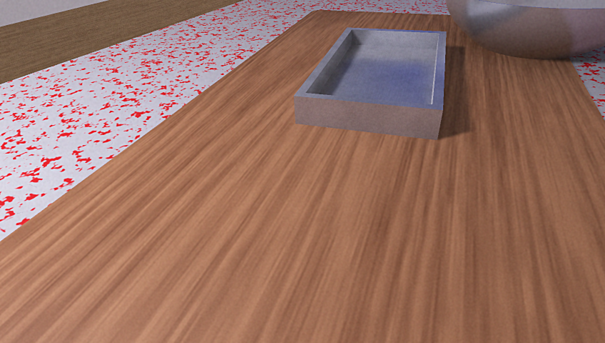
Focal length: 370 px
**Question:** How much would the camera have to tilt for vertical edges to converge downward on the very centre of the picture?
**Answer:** 54 deg

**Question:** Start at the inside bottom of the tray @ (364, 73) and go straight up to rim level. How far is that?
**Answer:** 0.017 m

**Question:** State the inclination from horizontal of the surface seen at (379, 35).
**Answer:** 90 deg

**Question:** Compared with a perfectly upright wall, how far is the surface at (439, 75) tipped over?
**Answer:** 90 deg

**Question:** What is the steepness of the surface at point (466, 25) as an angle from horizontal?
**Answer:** 52 deg

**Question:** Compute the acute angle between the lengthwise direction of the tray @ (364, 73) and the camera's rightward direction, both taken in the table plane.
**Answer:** 72 deg

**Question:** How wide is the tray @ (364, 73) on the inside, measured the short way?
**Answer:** 0.092 m

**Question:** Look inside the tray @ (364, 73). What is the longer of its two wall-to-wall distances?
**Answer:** 0.173 m

